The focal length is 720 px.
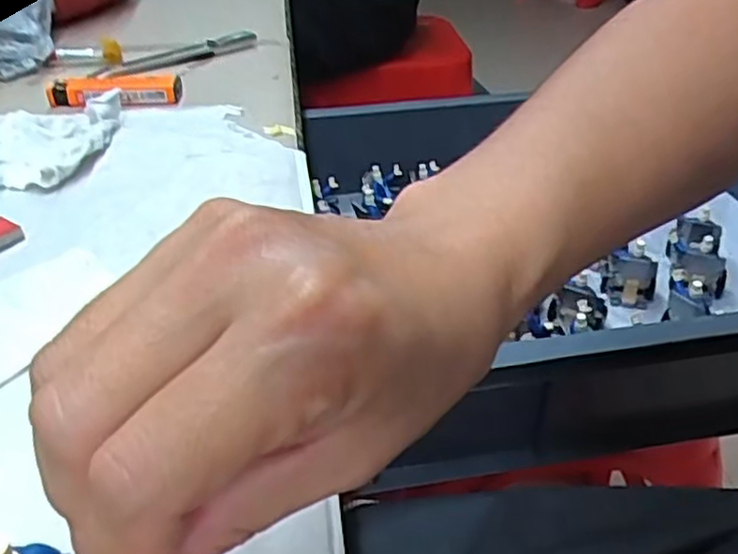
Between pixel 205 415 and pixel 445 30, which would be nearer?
pixel 205 415

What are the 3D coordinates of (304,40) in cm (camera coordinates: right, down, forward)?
(-9.9, -36.6, 111.9)

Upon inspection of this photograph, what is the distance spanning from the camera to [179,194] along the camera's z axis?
36.1 centimetres

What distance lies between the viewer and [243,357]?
0.384 ft

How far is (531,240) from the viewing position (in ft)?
0.599

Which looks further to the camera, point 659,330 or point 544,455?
point 544,455

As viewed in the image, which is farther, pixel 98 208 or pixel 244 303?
pixel 98 208

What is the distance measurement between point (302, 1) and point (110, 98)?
72.1 cm

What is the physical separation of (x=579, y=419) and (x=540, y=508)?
8.14 inches

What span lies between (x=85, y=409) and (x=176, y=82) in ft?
1.207

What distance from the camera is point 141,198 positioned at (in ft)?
1.171

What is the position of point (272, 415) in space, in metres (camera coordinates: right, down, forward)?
(-0.016, 0.022, 0.117)

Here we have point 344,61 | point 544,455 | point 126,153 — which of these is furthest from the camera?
point 344,61

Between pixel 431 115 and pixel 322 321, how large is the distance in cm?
68.7

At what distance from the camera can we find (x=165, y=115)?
0.433m

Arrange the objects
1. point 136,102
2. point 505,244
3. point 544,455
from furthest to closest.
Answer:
point 544,455
point 136,102
point 505,244

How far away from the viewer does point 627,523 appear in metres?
0.318

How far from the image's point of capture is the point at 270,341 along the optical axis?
117 millimetres

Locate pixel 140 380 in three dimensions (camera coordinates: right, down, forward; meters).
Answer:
(-0.038, 0.017, 0.121)

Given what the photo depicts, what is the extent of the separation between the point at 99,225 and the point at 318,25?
2.750 ft

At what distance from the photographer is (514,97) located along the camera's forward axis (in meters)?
0.816

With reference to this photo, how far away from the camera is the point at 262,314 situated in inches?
4.70
